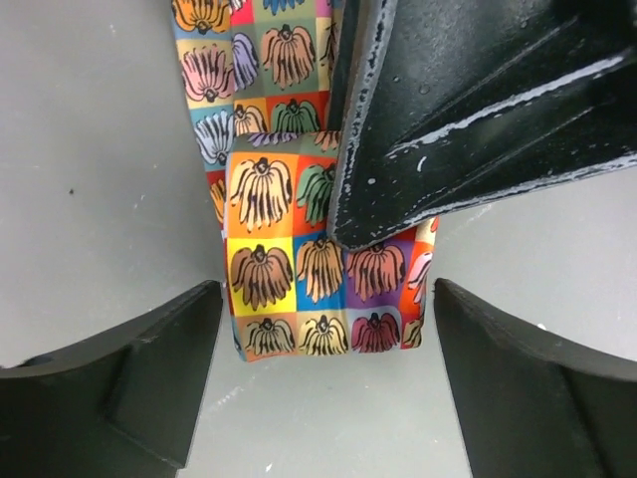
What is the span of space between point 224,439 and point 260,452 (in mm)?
18

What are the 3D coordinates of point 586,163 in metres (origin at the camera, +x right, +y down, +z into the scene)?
(0.053, -0.015, 0.077)

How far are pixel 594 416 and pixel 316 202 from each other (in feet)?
0.249

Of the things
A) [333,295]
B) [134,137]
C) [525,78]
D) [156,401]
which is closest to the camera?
[525,78]

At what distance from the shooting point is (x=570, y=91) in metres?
0.077

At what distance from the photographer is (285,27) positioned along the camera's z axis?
128 mm

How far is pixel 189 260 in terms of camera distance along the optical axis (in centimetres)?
15.6

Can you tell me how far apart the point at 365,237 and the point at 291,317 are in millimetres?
33

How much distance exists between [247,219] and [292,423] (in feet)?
0.373

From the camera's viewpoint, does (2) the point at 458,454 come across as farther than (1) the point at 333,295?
Yes

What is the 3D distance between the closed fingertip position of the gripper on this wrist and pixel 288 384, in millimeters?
53

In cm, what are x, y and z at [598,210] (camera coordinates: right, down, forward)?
(11.7, -1.2, 16.4)

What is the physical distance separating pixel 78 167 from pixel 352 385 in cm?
14.3

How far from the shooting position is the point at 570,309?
0.174m

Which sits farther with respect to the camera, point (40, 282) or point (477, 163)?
point (40, 282)

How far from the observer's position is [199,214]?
5.98 inches

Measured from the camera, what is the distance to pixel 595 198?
16.2 cm

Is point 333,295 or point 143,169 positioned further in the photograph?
point 143,169

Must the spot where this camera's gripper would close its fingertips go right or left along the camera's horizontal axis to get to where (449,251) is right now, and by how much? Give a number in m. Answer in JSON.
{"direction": "right", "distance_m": 0.052}

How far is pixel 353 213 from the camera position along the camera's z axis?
0.103 metres

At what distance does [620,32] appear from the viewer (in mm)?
61

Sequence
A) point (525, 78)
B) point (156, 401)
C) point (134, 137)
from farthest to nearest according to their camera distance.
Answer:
point (134, 137), point (156, 401), point (525, 78)

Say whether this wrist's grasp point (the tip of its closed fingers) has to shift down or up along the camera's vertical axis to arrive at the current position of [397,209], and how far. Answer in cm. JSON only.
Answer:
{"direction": "up", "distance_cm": 2.7}

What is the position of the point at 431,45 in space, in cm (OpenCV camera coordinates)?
(2.0, -3.6, 7.2)

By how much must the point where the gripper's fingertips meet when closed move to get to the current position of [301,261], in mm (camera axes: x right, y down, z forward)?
(-7, -13, -38)

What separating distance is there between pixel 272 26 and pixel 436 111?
7.6 cm

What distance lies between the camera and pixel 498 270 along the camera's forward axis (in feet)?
0.547
